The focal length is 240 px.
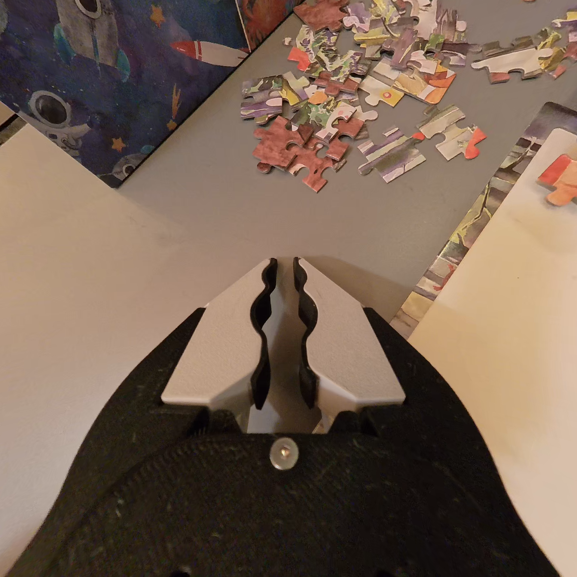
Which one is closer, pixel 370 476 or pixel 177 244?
pixel 370 476

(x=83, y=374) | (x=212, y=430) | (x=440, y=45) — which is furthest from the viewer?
(x=440, y=45)

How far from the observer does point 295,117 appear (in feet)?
0.556

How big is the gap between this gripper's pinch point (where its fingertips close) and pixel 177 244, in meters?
0.077

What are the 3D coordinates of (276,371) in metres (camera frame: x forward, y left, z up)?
(0.140, 0.007, -0.048)

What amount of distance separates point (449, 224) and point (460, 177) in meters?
0.034

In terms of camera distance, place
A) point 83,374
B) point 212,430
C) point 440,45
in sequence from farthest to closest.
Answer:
1. point 440,45
2. point 83,374
3. point 212,430

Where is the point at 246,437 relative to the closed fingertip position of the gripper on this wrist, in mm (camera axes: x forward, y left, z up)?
(-100, 9, -47)

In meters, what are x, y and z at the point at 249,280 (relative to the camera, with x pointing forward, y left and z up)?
(0.112, 0.018, 0.004)

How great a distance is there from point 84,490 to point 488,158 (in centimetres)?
23.8

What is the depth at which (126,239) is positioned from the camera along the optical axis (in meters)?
0.166

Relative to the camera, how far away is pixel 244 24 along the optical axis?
0.176m

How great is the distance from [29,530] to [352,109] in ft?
1.036

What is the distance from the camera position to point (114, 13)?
126mm

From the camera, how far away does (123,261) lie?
16.2cm

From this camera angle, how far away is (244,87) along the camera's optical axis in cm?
18.2

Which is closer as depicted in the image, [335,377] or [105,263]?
[335,377]

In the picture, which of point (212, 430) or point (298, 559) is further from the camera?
point (212, 430)

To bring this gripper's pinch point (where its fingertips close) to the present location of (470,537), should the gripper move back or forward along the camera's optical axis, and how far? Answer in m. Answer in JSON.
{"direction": "back", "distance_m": 0.113}

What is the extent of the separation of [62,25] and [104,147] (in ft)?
0.176

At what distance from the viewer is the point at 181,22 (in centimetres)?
14.9

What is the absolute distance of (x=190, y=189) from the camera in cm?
17.1

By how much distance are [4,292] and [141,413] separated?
19.0cm

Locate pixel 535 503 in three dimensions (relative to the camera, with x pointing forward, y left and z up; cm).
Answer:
(11.7, -12.0, -10.4)

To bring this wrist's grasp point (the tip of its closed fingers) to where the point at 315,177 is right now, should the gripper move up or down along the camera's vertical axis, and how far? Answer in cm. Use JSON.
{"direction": "up", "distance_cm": 6.1}

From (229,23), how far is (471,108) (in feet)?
0.583

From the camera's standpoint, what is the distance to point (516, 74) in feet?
0.556
